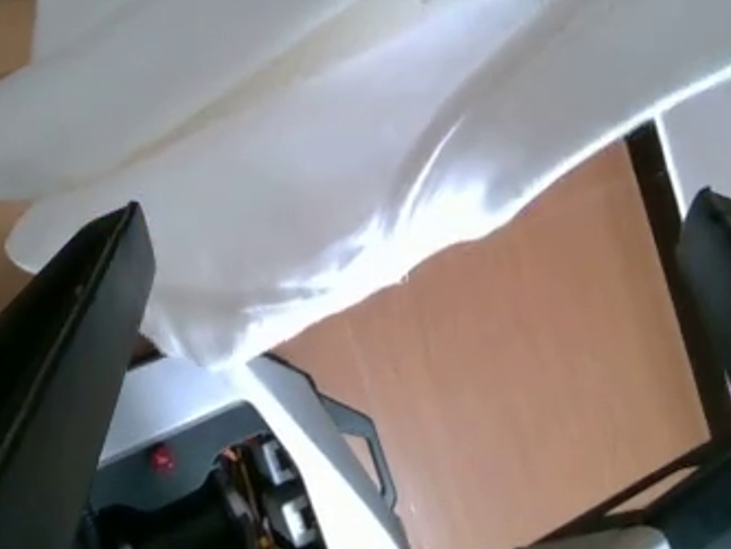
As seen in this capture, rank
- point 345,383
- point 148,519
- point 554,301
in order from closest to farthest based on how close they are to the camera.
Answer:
1. point 148,519
2. point 345,383
3. point 554,301

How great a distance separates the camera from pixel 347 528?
3.409 ft

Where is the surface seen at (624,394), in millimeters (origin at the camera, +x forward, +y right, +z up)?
(1659, 599, -276)

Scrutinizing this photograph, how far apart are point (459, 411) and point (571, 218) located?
0.515 m

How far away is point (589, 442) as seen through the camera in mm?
1604

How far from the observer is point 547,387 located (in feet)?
5.131

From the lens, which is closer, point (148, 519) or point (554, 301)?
point (148, 519)

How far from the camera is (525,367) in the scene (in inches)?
60.61

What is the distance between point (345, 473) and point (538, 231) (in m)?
0.778

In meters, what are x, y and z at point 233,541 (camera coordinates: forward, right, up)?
(1.023, -0.187, -0.377)

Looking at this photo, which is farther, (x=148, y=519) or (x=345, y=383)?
(x=345, y=383)

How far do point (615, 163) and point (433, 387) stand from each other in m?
0.715

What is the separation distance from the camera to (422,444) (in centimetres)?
142.1

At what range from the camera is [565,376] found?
62.49 inches

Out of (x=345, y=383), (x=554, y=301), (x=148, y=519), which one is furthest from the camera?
(x=554, y=301)

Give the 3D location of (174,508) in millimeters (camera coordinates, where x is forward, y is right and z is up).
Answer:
(984, -261, -319)

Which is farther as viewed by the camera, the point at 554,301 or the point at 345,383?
the point at 554,301

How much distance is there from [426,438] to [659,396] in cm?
64.7

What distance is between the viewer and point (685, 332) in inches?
68.37

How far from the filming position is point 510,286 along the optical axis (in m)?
1.533

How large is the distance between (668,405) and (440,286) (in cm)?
70.0

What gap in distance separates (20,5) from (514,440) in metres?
1.222

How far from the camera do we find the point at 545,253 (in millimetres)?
1581
